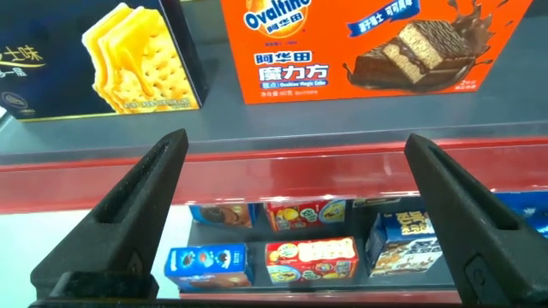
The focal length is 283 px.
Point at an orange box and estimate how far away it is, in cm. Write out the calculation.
Pixel: (376, 47)
Endpoints: (232, 52), (501, 52)
Size in the image = 501 − 232 = 269 px
Actual size ≈ 20.8 cm
Distance from the camera = focal length × actual size / size in the image = 283 × 20.8 / 269 = 21.9 cm
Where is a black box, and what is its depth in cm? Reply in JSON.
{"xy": [94, 60], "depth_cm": 22.5}
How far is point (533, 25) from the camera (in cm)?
28.3
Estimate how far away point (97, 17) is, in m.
0.200
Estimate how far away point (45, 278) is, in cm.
6.4
